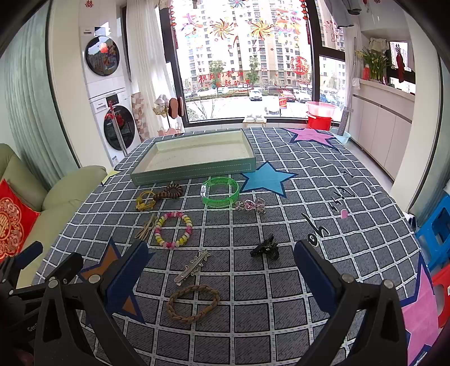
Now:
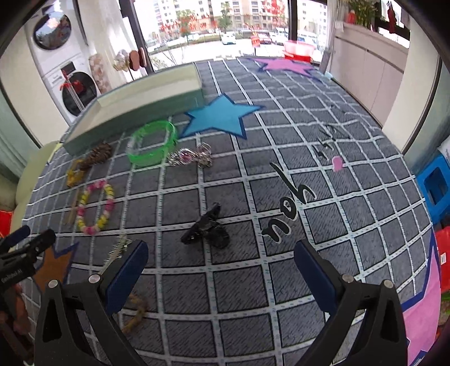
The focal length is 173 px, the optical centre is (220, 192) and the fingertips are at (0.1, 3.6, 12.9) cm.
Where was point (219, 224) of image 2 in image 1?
[275, 245]
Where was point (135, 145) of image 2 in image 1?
[205, 191]
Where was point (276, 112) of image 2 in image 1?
[305, 179]
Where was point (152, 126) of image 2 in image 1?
[217, 179]
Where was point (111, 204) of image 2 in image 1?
[191, 229]
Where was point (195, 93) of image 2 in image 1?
[250, 160]
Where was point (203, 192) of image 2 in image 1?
[261, 228]
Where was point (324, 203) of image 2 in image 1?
[334, 237]
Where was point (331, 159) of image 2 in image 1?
[340, 211]
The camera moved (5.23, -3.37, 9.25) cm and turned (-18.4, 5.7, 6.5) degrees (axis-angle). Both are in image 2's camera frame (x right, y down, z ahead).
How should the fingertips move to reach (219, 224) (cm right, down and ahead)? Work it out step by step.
Match in image 1: (275, 245)
Lens distortion: too large to triangulate
Depth ≈ 13.1 cm
Right of the camera = (x - centre x) · depth / focal length = (219 - 220) · 13.1 / 173 = -0.1 cm
Down from the camera = (y - centre y) · depth / focal length = (224 - 192) · 13.1 / 173 = 2.4 cm
From the fingertips = (right, down, depth) - fingertips = (-0.1, 2.4, 13.1) - (0.1, 3.6, 12.9) = (-0.2, -1.2, 0.2) cm
Between the fingers? maybe
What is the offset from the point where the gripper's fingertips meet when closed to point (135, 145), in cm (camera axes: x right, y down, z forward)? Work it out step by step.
Match in image 1: (205, 191)
Lens distortion: too large to triangulate
Depth ≈ 20.9 cm
Right of the camera ≈ -11.6 cm
Down from the camera ≈ -6.4 cm
From the fingertips = (right, down, depth) - fingertips = (-11.6, -6.4, 20.9) - (0.1, 3.6, 12.9) = (-11.7, -10.0, 8.0) cm
Between the fingers? no
